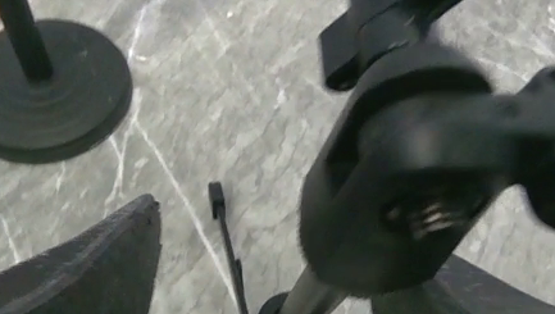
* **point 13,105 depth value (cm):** 34.2
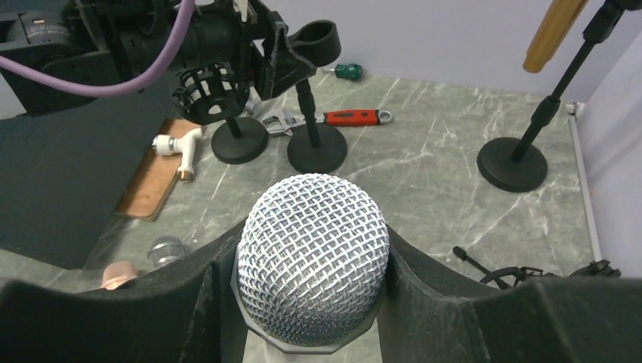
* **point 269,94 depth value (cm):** 38.1
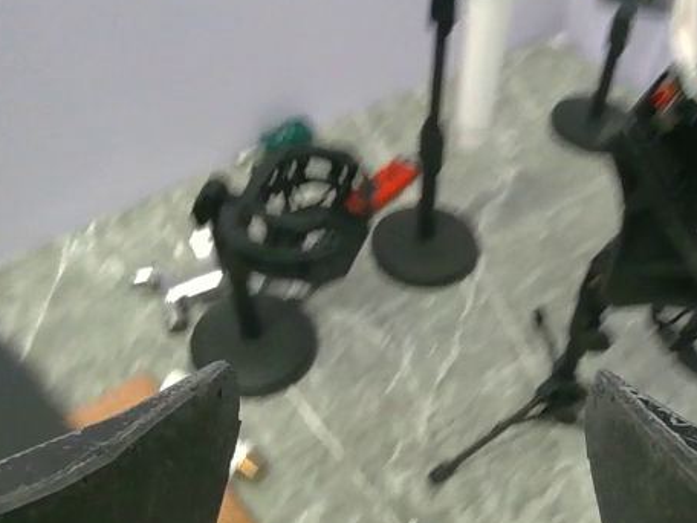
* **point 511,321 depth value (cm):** 60.0
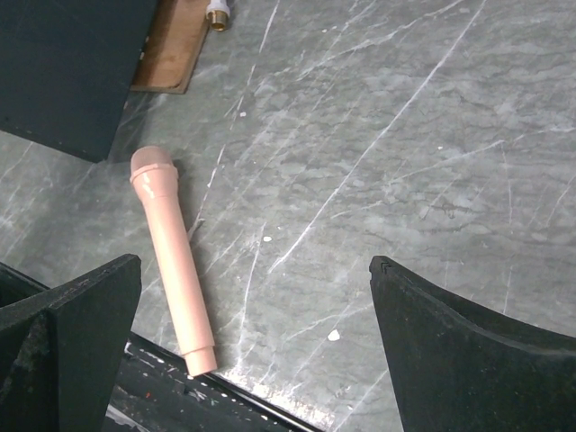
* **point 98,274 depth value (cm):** 11.7
